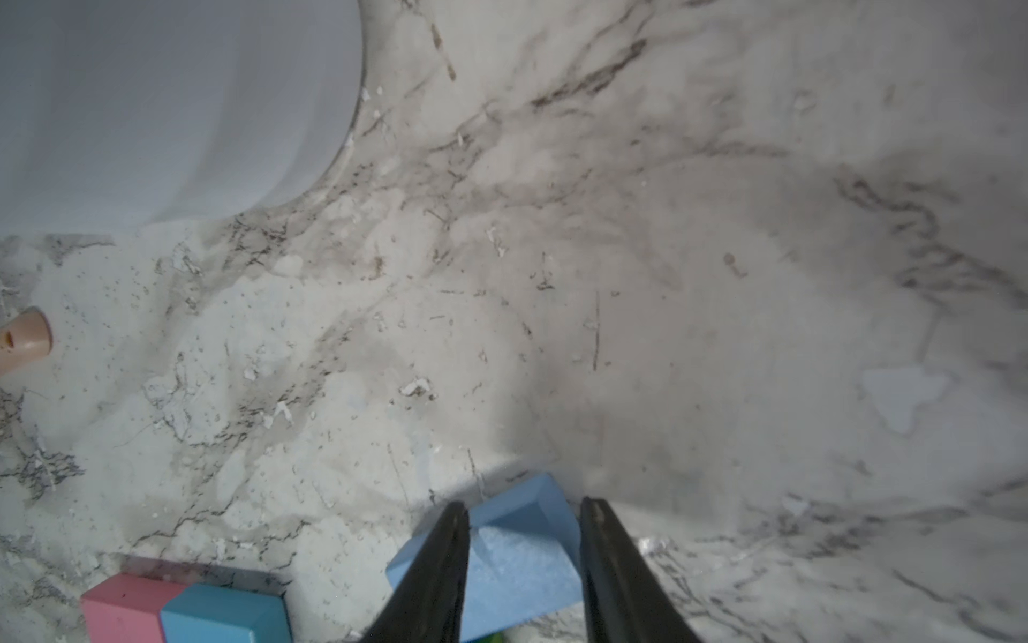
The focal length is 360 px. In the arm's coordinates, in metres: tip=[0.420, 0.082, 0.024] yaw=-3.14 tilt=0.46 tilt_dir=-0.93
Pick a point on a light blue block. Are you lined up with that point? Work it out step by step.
Light blue block: pixel (517, 556)
Where the gripper would land: (519, 523)
Gap right in the image ≈ 0.000 m
Gap up in the image ≈ -0.009 m
Image right, in the arm's axes = (cos(yaw), sin(yaw)) = (cos(-3.14), sin(-3.14)) = (-1.000, -0.002)
Image up, in the arm's axes = (-sin(yaw), cos(yaw)) = (0.002, -1.000)
Move = gap right * image right + gap up * image up = 0.000 * (-1.000, -0.002) + (-0.009) * (0.002, -1.000) = (0.000, 0.009) m
Target = tip + move = (0.420, 0.082) + (0.000, 0.009) = (0.420, 0.091) m
Distance to move = sqrt(0.000^2 + 0.009^2) = 0.009 m
Lined up (within 0.02 m)? 0.009 < 0.02, so yes
